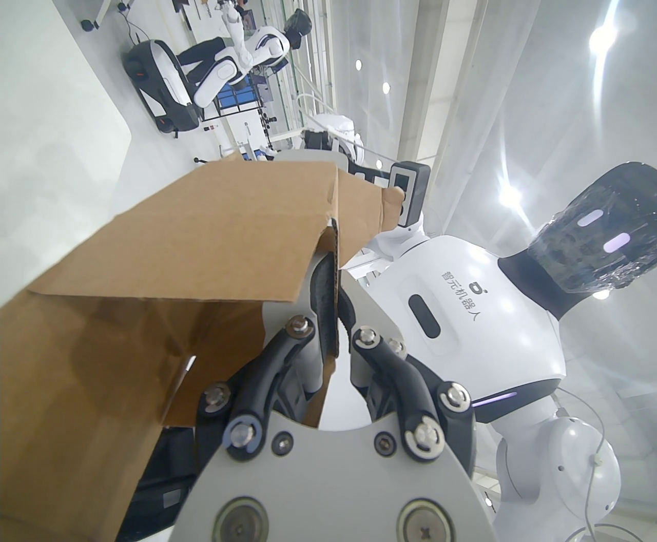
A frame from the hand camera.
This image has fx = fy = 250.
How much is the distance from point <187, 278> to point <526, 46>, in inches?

187.2 inches.

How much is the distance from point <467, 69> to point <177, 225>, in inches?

208.5 inches.

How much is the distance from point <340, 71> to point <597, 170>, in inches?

194.5 inches.

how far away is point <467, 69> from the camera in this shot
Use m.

3.710 meters.

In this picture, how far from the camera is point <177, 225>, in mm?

95 millimeters.

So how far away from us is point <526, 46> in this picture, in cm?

285.5 centimeters.

